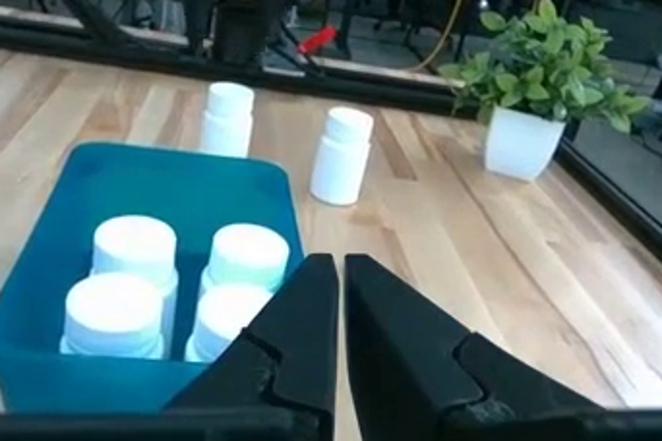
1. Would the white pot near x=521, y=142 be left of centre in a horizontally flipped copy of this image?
Yes
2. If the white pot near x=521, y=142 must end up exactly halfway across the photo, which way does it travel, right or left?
Left
